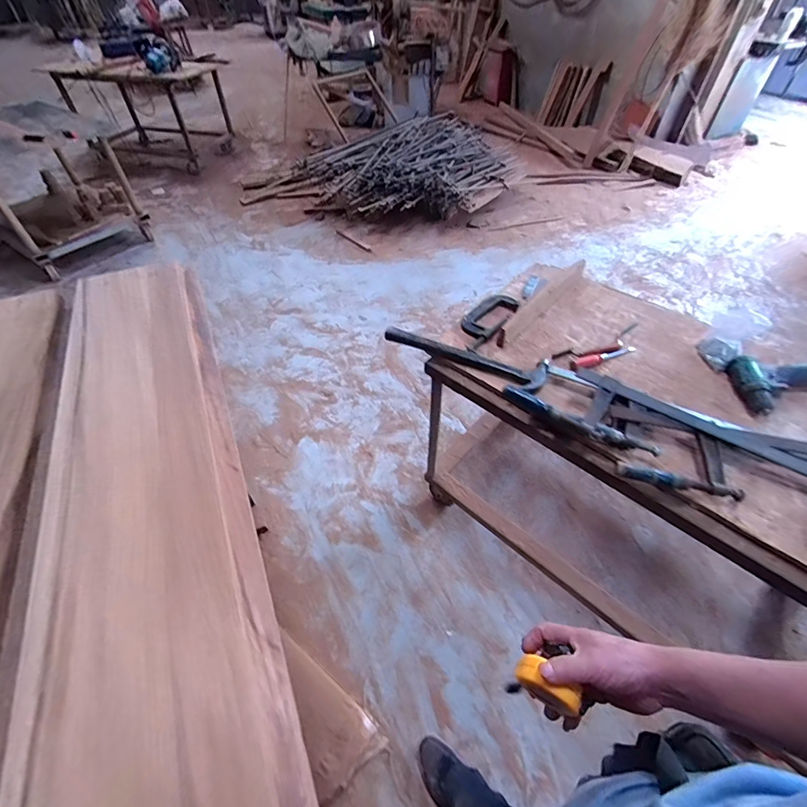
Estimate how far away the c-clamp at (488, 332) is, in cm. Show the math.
Edge pixels: (469, 348), (520, 304)
Physical size ≈ 18.4 cm
Apparent size = √((520 − 469)² + (348 − 304)²) = 67 px
Focal length ≈ 390 px
Depth = focal length × physical size ÷ apparent size = 390 × 18.4 ÷ 67 = 107.1 cm
